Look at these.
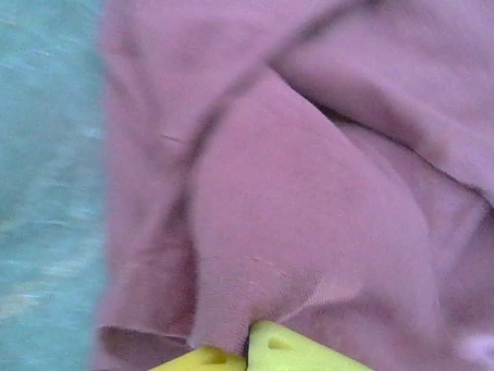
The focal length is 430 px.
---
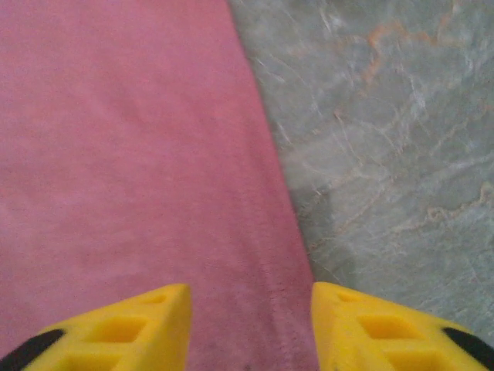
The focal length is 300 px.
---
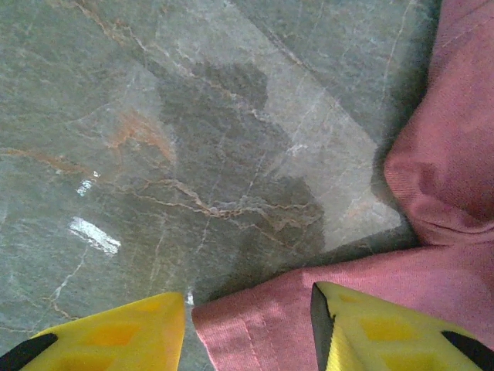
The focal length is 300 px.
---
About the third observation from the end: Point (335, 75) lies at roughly 18.6 centimetres from the camera.
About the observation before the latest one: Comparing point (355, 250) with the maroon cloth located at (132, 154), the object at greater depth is the maroon cloth located at (132, 154).
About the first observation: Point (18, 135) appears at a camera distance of 19.0 centimetres.
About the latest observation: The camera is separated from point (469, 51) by 8.5 centimetres.
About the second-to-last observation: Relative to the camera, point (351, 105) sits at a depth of 13.6 centimetres.
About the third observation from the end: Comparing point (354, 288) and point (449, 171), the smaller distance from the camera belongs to point (354, 288).
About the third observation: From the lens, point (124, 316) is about 6.8 centimetres away.
